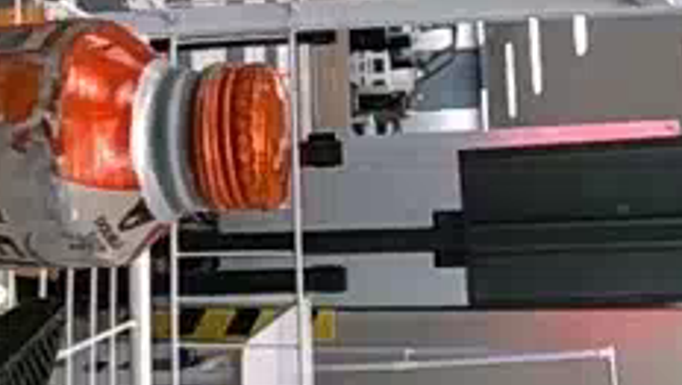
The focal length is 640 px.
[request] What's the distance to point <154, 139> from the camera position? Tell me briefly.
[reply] Approximately 5.8 in.
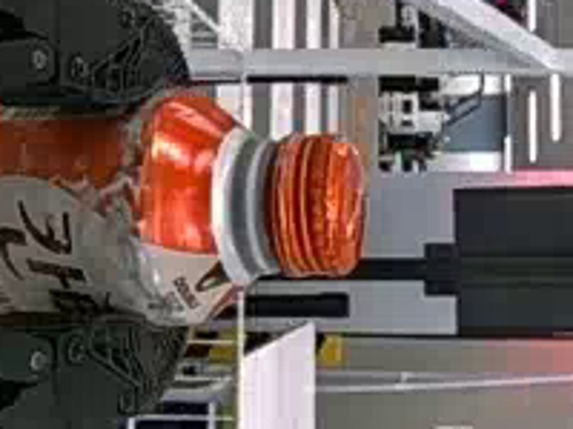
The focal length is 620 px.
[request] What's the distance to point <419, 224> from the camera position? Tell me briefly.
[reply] Approximately 78.1 in.
